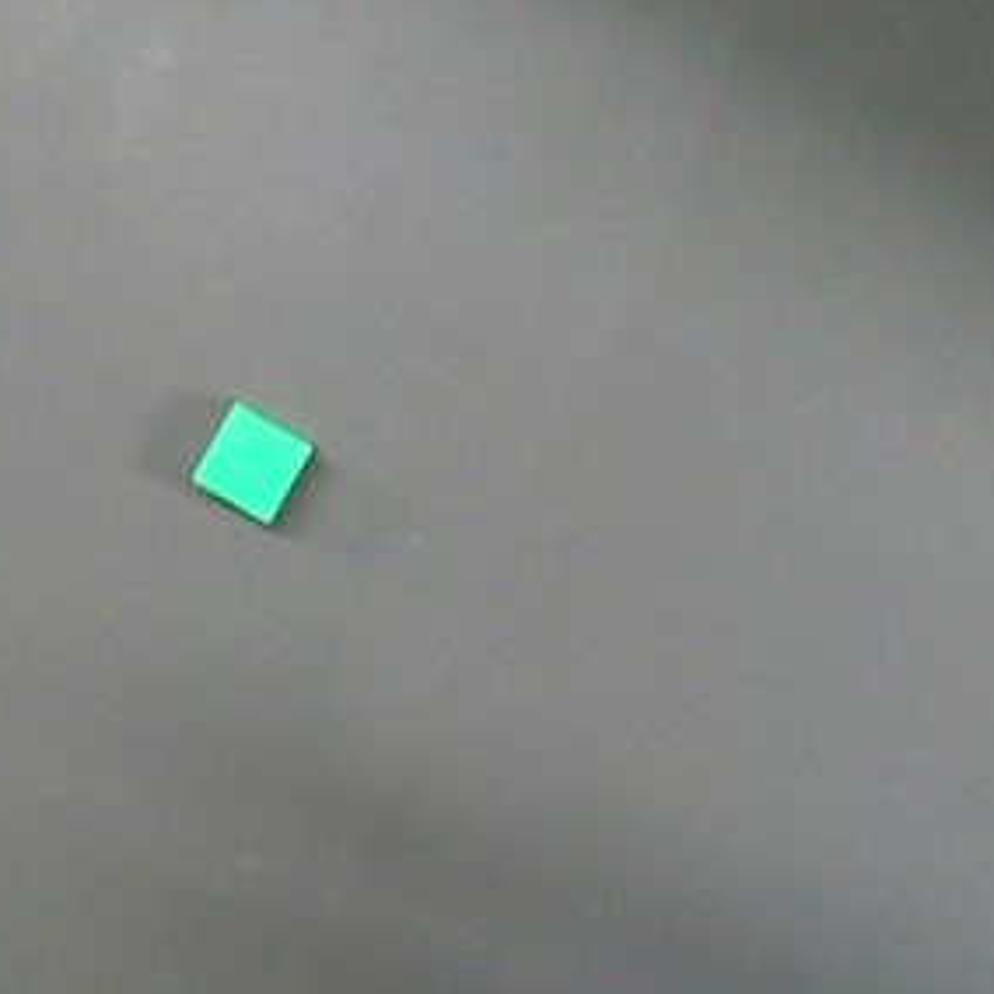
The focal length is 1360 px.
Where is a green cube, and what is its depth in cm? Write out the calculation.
Location: (257, 460)
Opposite edges: (231, 502), (276, 423)
Apparent size = √((276 - 231)² + (502 - 423)²) = 91 px
Actual size ≈ 3.8 cm
Depth = focal length × actual size / apparent size = 1360 × 3.8 / 91 = 56.8 cm
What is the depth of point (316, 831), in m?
0.600
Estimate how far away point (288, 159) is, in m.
0.549
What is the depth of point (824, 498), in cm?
57.2
